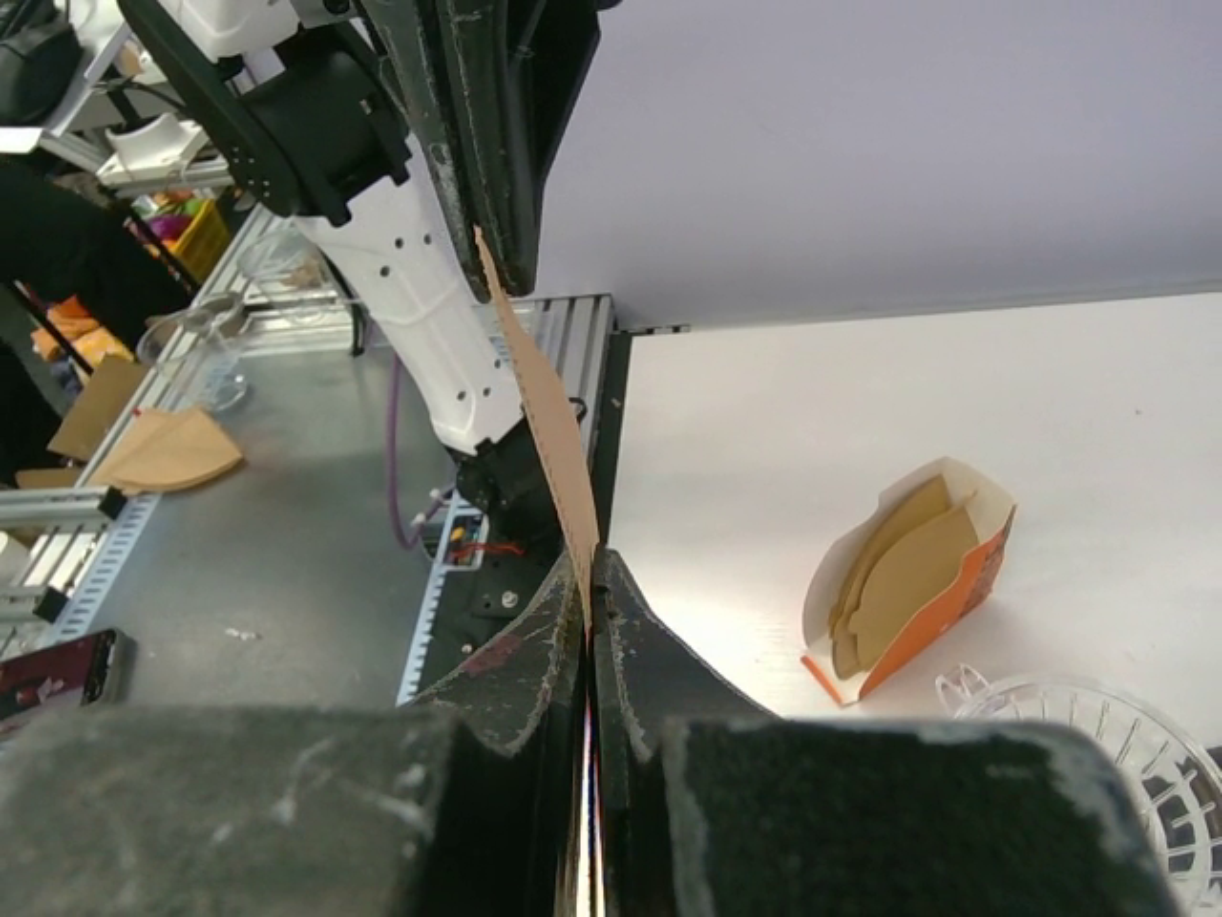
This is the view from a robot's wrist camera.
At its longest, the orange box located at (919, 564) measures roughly 0.187 m.
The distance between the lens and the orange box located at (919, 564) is 0.505 m.
